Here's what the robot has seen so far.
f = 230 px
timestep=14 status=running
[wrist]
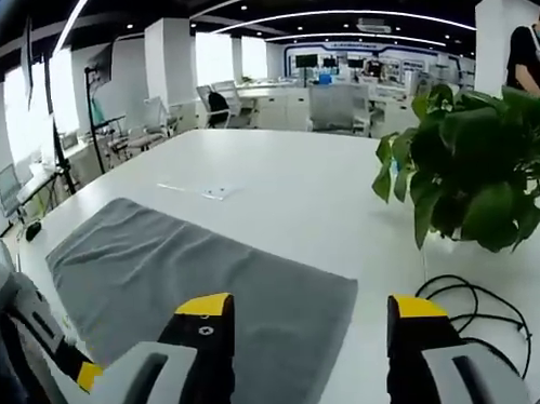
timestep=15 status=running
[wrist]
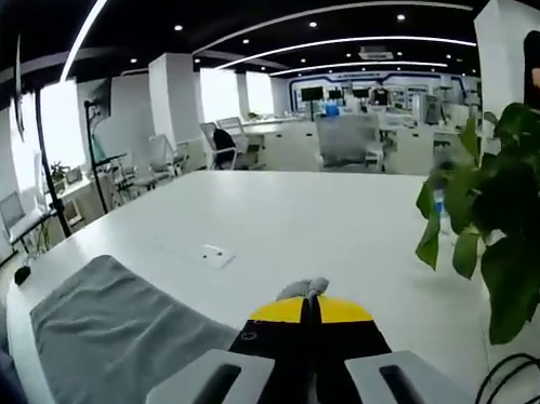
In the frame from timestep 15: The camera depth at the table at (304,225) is 0.53 m.
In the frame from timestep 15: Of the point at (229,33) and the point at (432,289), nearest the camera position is the point at (432,289).
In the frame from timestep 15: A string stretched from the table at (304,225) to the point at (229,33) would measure 4.58 m.
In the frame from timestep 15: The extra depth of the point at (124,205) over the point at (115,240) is 0.30 m.
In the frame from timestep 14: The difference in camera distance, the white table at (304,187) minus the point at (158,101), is -2.44 m.
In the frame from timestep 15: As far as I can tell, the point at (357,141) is 2.10 m from the camera.
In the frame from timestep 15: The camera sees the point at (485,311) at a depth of 0.19 m.
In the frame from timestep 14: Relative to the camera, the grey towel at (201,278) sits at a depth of 0.34 m.
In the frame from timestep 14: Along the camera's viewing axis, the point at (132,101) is 4.02 m out.
